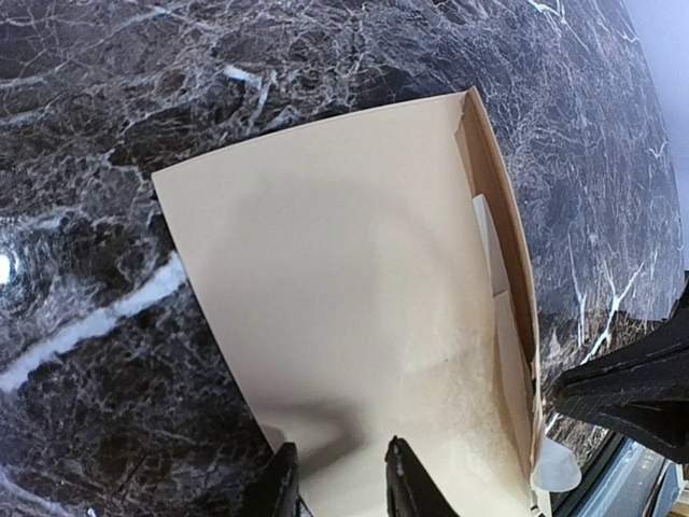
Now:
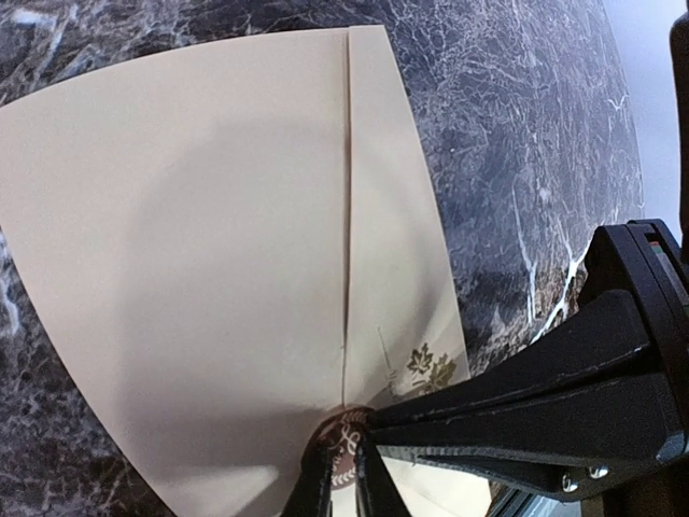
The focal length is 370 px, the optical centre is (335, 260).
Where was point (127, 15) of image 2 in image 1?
[313, 86]
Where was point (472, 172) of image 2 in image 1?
[539, 220]
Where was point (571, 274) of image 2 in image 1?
[614, 308]
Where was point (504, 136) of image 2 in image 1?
[562, 189]
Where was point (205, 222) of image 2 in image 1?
[372, 247]
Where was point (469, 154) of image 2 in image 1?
[537, 205]
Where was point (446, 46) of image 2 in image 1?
[520, 117]
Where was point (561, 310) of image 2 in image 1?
[605, 340]
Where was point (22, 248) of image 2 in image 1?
[240, 252]
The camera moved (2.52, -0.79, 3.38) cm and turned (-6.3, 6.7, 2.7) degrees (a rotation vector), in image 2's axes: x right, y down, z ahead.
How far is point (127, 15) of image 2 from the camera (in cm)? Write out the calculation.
Same point in image 1: (313, 86)
Lens distortion: too large to triangulate
Depth by eye: about 6.0 cm
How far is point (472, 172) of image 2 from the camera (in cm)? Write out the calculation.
Same point in image 1: (539, 220)
Lens distortion: too large to triangulate
Depth by eye: about 13.1 cm
